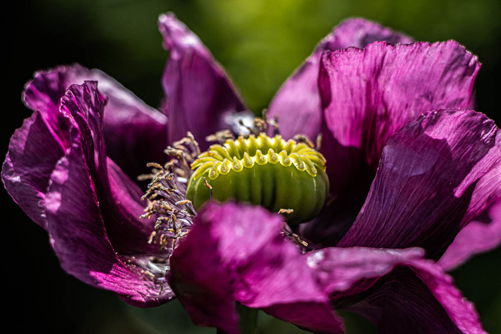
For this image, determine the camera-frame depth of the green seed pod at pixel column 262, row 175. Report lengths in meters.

From the viewpoint of this photo, the green seed pod at pixel column 262, row 175 is 0.155 meters away.

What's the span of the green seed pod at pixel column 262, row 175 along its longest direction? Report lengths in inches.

The longest side of the green seed pod at pixel column 262, row 175 is approximately 0.9 inches.

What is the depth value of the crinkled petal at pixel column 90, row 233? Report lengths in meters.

Looking through the camera, the crinkled petal at pixel column 90, row 233 is about 0.141 meters away.

